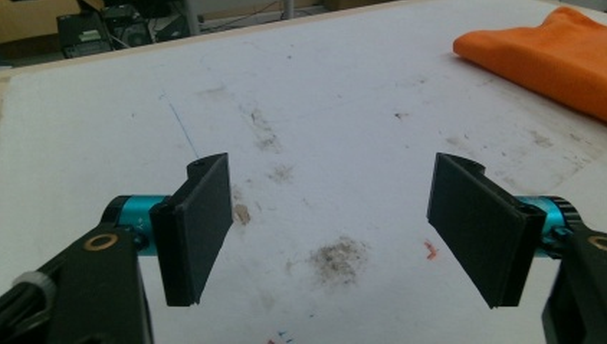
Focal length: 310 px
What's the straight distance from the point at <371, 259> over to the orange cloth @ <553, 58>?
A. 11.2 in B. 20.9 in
A. 11.2 in
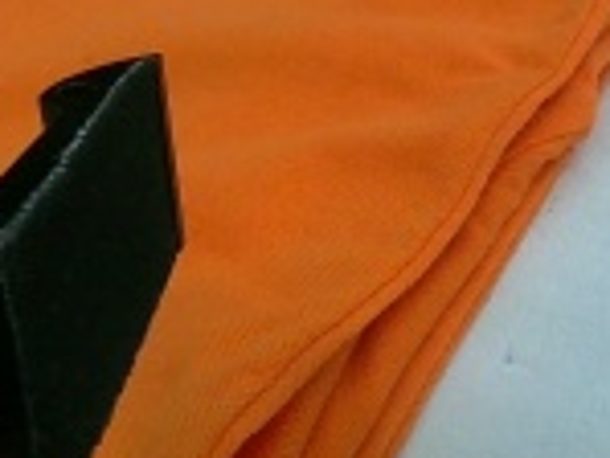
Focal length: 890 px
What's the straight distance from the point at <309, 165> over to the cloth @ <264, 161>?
0.5 in.
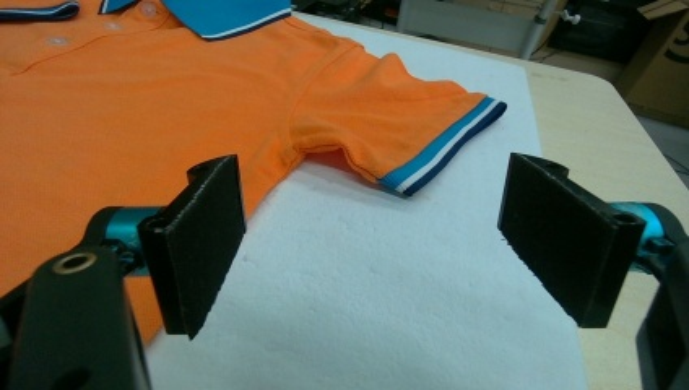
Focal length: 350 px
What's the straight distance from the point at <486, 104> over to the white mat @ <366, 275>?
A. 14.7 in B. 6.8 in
B. 6.8 in
